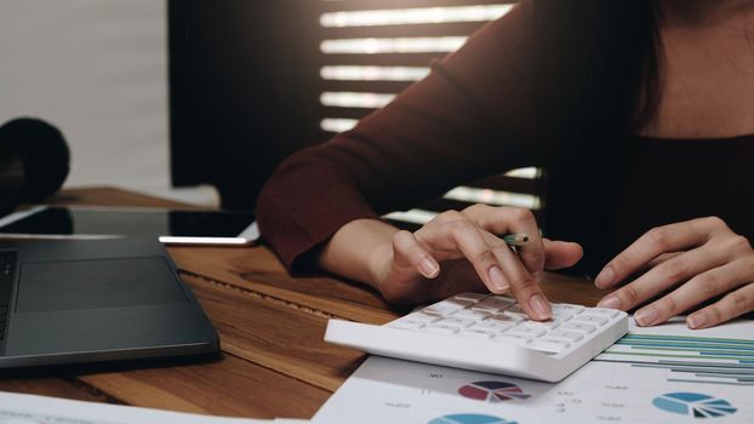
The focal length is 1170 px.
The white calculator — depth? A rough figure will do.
The picture puts the white calculator at a depth of 0.74 m.

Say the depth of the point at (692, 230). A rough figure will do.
Looking through the camera, the point at (692, 230) is about 0.92 m away.

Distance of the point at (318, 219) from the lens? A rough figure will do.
The point at (318, 219) lies at roughly 1.09 m from the camera.

